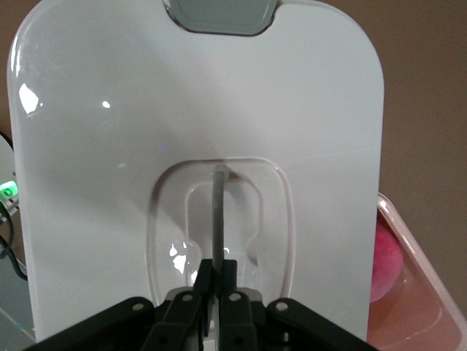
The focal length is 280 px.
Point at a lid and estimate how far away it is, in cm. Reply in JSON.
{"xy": [196, 110], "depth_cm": 17.2}
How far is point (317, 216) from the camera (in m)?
0.198
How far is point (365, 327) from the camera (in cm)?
21.6
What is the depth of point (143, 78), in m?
0.163
